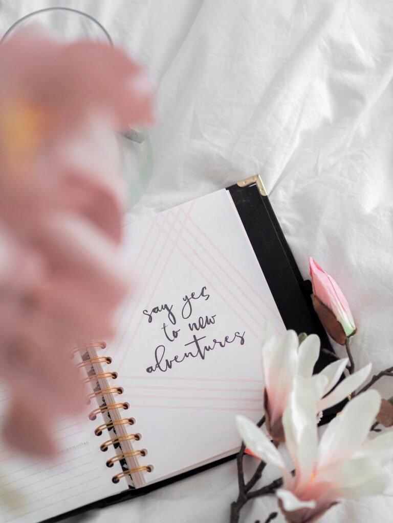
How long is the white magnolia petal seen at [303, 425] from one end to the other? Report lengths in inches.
I'd guess 2.1 inches.
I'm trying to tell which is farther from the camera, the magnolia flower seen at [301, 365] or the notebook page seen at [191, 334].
I think the notebook page.
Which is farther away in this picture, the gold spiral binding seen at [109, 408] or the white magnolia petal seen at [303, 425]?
It's the gold spiral binding.
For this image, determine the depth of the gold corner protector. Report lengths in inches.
Looks like 22.3 inches.
